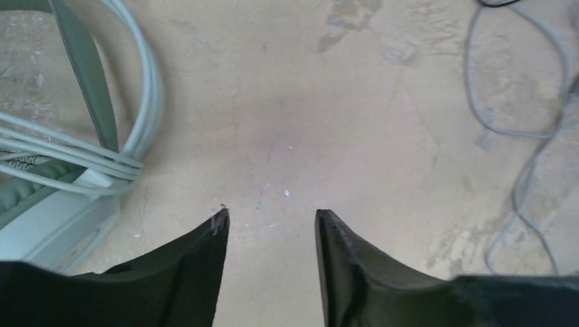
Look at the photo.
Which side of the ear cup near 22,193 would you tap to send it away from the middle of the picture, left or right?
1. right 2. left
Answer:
1
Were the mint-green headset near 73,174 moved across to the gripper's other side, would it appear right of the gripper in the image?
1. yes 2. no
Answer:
1
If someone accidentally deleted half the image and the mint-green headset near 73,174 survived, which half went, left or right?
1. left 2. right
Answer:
2
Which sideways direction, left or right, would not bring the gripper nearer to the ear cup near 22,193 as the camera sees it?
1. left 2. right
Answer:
2
